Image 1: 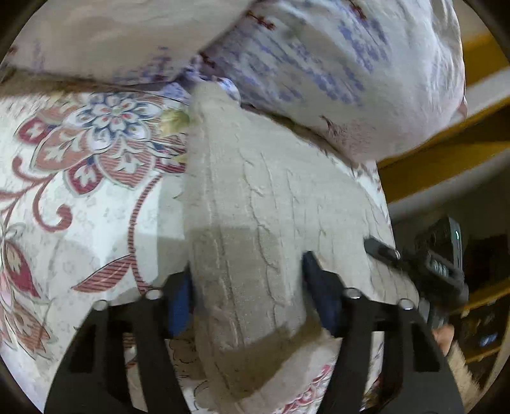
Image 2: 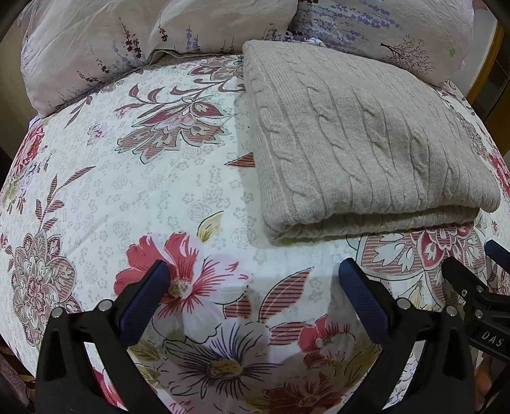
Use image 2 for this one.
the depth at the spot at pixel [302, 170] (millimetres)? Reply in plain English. Depth: 109 millimetres.
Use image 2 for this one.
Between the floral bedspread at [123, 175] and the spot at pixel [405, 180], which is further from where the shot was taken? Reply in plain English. The more distant is the floral bedspread at [123, 175].
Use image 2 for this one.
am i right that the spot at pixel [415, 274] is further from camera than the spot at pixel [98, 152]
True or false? False.
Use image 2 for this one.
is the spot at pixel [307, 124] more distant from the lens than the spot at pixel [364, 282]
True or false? True.
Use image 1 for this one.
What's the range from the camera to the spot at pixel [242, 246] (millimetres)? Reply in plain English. The camera is 95 millimetres from the spot at pixel [242, 246].
